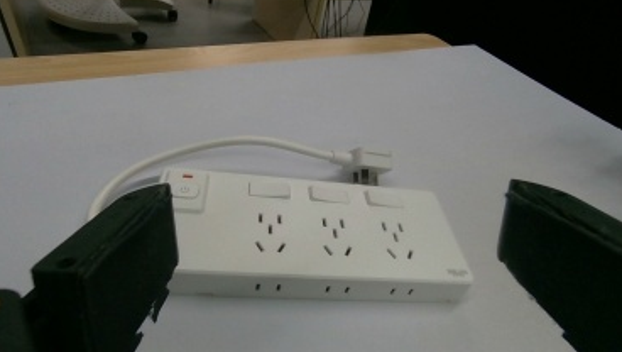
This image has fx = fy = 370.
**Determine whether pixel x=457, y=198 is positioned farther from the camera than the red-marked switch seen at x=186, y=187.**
Yes

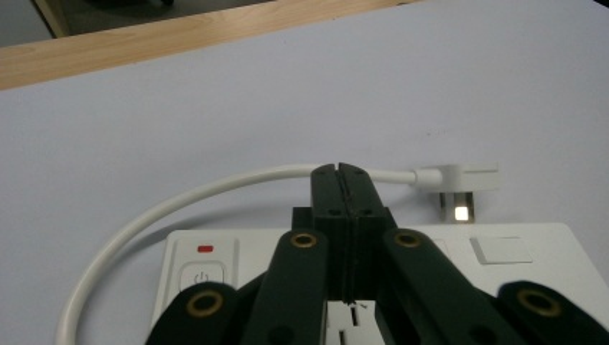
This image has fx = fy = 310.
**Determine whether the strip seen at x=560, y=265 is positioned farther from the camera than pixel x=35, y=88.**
No

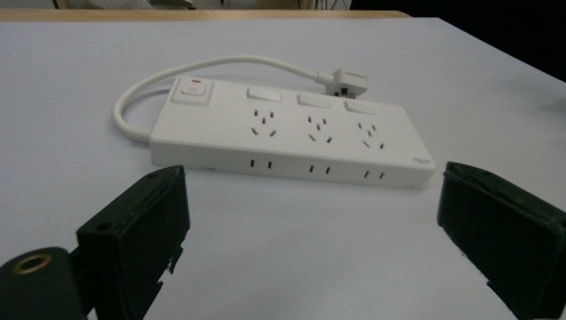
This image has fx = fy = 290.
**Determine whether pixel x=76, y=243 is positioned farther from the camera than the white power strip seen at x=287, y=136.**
No

